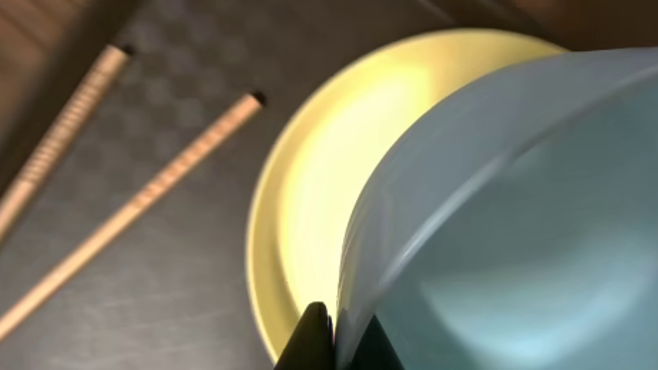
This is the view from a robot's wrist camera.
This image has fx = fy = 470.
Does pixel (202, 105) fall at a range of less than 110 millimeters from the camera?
no
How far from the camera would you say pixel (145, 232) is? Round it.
From where the picture was taken, pixel (145, 232) is about 22 centimeters away.
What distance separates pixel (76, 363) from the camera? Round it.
Relative to the camera, pixel (76, 363) sits at a depth of 22 centimeters.
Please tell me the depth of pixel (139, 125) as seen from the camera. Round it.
Measured from the camera, pixel (139, 125) is 22 centimeters away.
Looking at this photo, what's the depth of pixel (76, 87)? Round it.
The depth of pixel (76, 87) is 21 centimeters.
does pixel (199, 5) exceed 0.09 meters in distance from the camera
yes
